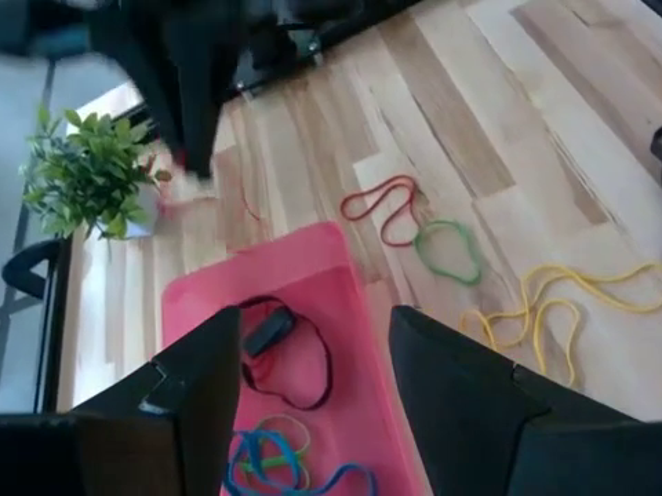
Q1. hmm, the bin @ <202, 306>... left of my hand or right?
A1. Left.

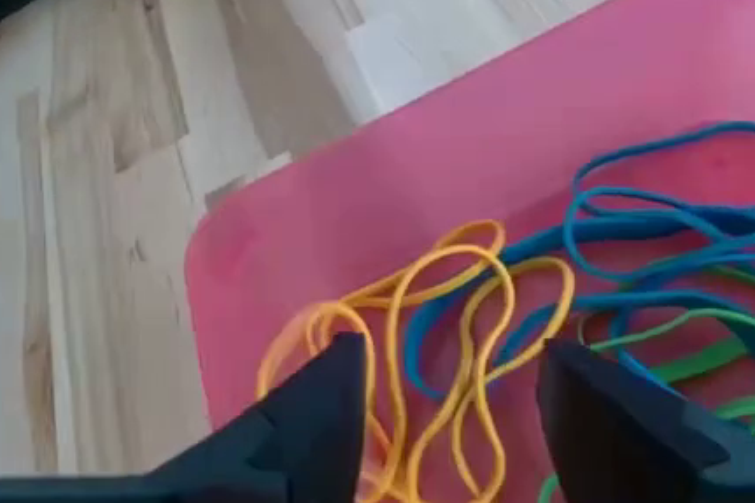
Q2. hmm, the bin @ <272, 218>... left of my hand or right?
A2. Left.

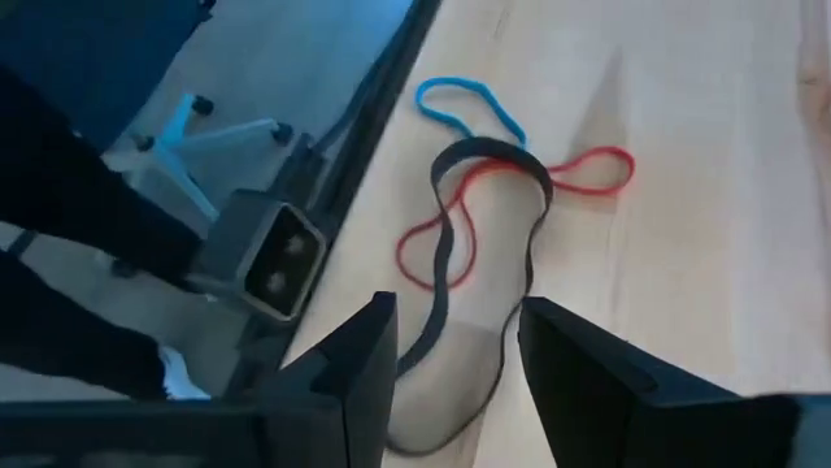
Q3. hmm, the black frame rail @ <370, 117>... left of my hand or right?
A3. Left.

